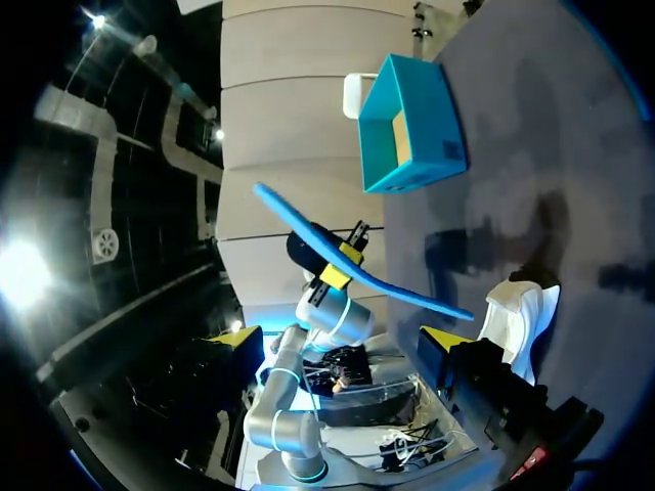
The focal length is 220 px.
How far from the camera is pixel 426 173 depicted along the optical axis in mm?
436

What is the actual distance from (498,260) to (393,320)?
687 mm

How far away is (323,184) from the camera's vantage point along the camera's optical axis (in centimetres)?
175.7

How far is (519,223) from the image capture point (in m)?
0.266

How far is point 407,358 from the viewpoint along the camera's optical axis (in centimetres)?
77.0

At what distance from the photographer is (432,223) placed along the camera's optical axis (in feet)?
1.837

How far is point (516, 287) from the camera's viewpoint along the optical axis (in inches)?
8.05

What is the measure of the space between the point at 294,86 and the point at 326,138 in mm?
598

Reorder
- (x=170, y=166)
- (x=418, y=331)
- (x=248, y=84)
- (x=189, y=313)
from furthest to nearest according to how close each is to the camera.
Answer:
(x=189, y=313) → (x=170, y=166) → (x=248, y=84) → (x=418, y=331)

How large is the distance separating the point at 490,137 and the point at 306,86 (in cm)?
181.0

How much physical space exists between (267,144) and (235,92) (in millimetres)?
636

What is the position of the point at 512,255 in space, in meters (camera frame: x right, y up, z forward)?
(0.297, -0.006, 0.289)

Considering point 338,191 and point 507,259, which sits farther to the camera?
point 338,191

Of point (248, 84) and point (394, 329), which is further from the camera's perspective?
point (248, 84)

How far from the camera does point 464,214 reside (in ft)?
1.376

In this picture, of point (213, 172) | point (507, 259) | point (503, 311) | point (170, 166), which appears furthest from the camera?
point (213, 172)

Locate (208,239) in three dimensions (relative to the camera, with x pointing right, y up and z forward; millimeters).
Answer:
(-3554, 315, 4965)

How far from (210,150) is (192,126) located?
3.125ft

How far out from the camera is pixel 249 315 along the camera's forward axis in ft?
6.668

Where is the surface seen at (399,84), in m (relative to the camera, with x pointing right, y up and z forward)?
(0.122, 0.350, 0.339)

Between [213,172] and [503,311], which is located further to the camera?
[213,172]

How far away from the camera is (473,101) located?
299mm

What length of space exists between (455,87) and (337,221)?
4.660ft
